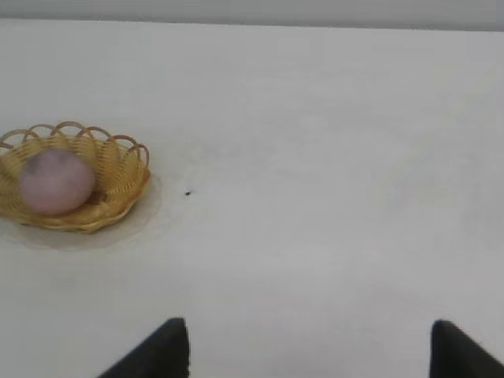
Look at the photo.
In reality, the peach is 2 in wide.
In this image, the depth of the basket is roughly 17 in.
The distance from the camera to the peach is 16 in.
